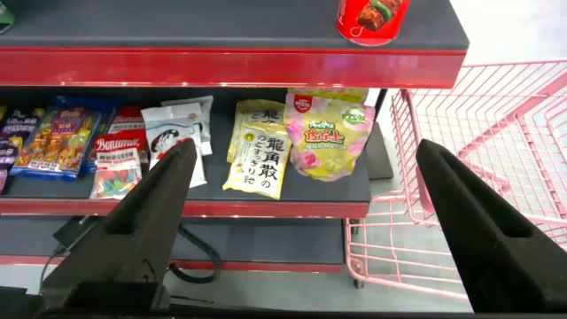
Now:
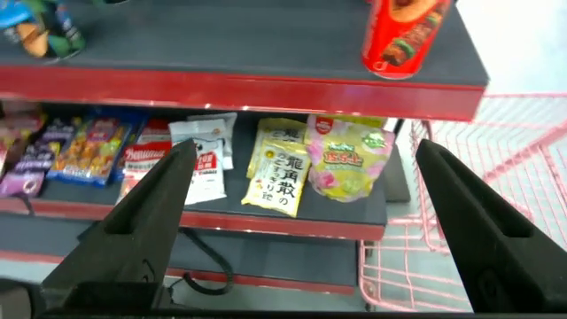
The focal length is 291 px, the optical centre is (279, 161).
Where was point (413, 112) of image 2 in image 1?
[394, 82]
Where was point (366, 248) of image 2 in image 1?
[352, 226]
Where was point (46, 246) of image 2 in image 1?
[20, 247]
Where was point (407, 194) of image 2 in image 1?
[389, 169]
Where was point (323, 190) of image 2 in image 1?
[306, 170]
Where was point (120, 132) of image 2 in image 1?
[89, 122]
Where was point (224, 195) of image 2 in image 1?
[205, 181]
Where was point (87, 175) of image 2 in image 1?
[55, 169]
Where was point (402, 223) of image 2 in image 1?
[386, 200]
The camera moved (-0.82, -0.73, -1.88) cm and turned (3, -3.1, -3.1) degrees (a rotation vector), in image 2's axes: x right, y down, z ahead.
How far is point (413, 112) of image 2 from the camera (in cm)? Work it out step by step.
Same point in image 1: (394, 82)
Lens distortion: small
Without the rotation = (394, 82) rotated by (-3, 3.1, 3.1) degrees = (415, 103)
Shift in y = 103 - 112 = -9 px, too small to triangulate
Estimated depth ~ 32.6 cm
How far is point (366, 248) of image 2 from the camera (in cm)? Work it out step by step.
Same point in image 1: (352, 226)
Lens distortion: small
Without the rotation = (352, 226) rotated by (-3, 3.1, 3.1) degrees = (366, 248)
Shift in x = 366 - 366 = 0 px, too small to triangulate
Estimated depth ~ 103.6 cm
